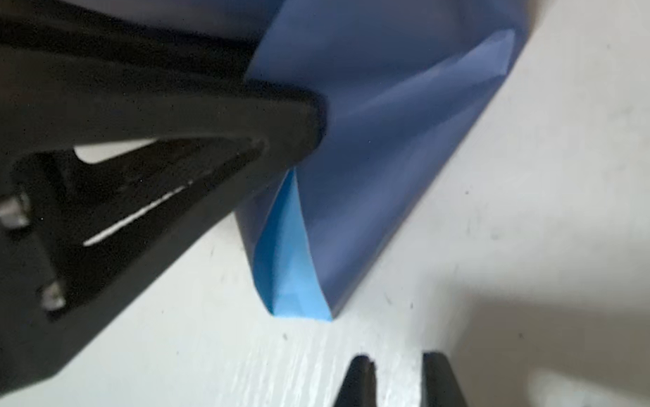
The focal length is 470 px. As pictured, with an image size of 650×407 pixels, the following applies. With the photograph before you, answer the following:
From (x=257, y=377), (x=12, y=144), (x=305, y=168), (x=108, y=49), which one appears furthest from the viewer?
(x=257, y=377)

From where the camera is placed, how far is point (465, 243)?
0.11 m

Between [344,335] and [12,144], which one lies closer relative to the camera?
[12,144]

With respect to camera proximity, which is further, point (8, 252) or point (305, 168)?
point (305, 168)

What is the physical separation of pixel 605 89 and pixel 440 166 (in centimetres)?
4.2

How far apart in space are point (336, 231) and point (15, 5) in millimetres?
86

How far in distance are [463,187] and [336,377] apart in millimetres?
59

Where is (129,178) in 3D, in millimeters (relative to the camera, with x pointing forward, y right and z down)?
(135, -50, -7)

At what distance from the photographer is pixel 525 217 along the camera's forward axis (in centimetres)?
10.1

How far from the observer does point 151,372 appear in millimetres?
195

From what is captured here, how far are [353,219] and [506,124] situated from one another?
4.6 centimetres

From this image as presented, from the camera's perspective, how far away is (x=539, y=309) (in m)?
0.10

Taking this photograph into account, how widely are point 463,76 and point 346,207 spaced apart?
1.75 inches

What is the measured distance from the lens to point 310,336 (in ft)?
0.47

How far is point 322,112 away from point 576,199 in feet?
0.20

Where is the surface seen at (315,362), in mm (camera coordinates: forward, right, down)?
(141, -1, 39)

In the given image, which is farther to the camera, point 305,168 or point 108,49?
point 305,168

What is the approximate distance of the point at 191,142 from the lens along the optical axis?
0.431ft

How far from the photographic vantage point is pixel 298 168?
13.2cm

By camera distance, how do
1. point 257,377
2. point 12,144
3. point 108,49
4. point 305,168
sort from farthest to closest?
point 257,377
point 305,168
point 108,49
point 12,144

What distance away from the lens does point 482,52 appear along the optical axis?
0.336ft

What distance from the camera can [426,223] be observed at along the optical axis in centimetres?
11.9

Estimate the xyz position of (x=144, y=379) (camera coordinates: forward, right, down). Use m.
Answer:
(0.198, -0.063, 0.057)
